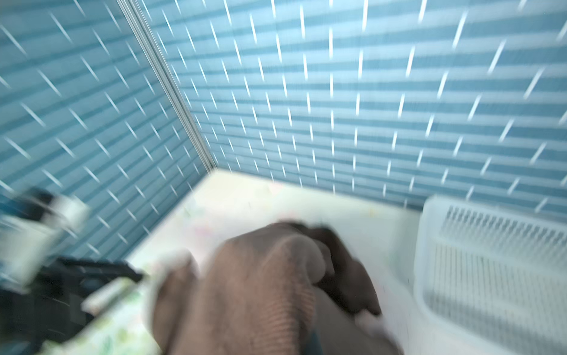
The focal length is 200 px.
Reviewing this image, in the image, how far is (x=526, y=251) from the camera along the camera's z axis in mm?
439

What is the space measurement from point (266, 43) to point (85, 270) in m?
0.520

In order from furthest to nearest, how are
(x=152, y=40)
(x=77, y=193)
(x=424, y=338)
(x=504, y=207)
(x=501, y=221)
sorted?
(x=152, y=40) → (x=77, y=193) → (x=504, y=207) → (x=501, y=221) → (x=424, y=338)

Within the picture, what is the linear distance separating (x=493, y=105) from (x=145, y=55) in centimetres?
88.7

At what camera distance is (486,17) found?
31.8cm

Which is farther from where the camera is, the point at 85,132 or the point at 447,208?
the point at 85,132

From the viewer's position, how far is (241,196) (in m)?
0.771

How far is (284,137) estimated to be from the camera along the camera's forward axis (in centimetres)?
66.1

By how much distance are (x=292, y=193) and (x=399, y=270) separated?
0.382 m

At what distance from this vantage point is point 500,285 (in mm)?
412

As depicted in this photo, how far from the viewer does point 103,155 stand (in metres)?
0.591

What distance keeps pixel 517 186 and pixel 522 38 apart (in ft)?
0.942

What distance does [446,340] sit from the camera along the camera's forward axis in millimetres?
368

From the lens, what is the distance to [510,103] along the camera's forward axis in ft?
1.193

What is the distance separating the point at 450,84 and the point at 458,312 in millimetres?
420

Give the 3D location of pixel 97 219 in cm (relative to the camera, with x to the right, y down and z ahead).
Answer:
(-54.1, 11.6, 59.7)

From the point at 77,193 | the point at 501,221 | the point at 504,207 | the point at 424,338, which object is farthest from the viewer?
the point at 77,193

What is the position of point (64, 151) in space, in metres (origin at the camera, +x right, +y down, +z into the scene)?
(-0.550, -0.062, 0.525)

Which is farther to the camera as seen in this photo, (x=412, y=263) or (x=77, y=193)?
(x=77, y=193)

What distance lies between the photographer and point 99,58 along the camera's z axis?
561 mm

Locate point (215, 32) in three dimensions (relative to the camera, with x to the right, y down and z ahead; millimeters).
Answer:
(-179, -356, 552)

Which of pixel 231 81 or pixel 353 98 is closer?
pixel 353 98

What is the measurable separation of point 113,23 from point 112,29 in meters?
0.015
